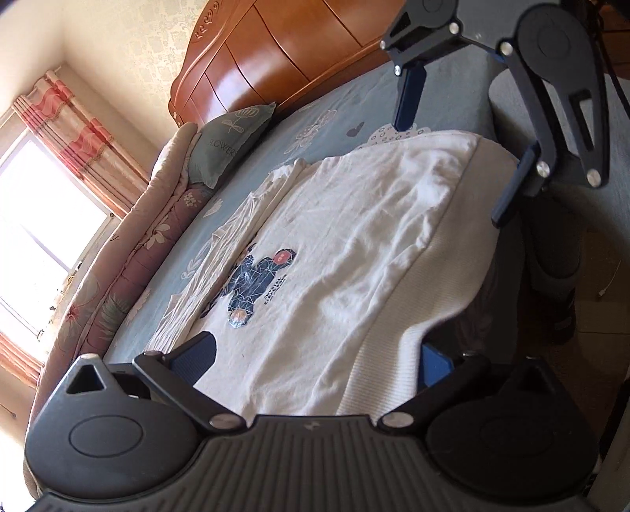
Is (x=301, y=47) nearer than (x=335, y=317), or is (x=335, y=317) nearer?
(x=335, y=317)

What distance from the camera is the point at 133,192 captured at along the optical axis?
2163 millimetres

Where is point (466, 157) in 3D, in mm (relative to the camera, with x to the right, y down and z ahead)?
(135, -95, 218)

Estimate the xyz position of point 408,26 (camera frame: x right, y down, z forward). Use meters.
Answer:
(0.067, -0.168, 0.146)

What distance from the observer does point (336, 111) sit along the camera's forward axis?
0.615m

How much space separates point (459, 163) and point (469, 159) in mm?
11

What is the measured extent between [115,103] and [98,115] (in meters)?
0.207

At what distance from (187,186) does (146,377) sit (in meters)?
1.147

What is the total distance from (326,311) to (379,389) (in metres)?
0.092

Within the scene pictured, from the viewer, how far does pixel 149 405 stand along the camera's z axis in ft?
0.199

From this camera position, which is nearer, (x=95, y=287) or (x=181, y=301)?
(x=181, y=301)

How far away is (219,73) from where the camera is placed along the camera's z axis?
109.2 cm

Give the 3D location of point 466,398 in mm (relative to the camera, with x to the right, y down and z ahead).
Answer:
(46, 39, 72)

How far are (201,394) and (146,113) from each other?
259.9cm

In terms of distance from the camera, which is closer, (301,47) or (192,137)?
(301,47)

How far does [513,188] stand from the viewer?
12.1cm

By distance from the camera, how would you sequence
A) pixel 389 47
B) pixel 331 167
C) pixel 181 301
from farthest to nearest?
pixel 181 301
pixel 331 167
pixel 389 47

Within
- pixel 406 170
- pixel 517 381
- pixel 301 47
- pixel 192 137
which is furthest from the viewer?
pixel 192 137

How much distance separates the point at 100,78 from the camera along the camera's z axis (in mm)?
1652

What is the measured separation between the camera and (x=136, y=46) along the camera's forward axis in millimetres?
1228

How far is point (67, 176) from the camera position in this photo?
6.164 ft

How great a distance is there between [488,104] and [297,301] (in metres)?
0.308

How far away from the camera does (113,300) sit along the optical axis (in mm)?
875
